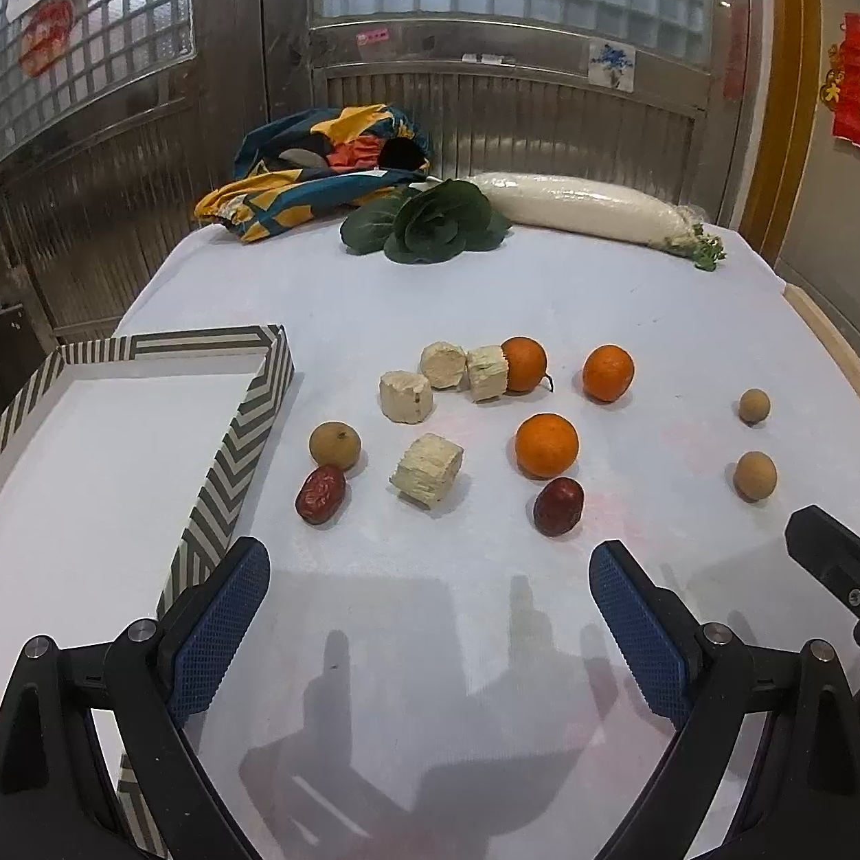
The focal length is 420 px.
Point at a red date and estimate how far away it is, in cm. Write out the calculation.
Pixel: (322, 493)
Endpoints: (304, 483), (339, 505)
Size in the image = sqrt((339 - 304)**2 + (505 - 483)**2) = 41 px
Physical size ~ 1.9 cm
Distance = focal length * physical size / size in the image = 420 * 1.9 / 41 = 19.5 cm
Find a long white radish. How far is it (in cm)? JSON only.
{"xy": [547, 201], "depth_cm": 41.8}
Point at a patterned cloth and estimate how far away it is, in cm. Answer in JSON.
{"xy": [333, 174], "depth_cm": 44.1}
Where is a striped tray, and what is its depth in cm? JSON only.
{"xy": [211, 521], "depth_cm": 16.1}
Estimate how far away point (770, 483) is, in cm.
17.8
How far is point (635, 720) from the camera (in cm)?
12.4
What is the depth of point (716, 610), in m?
0.15
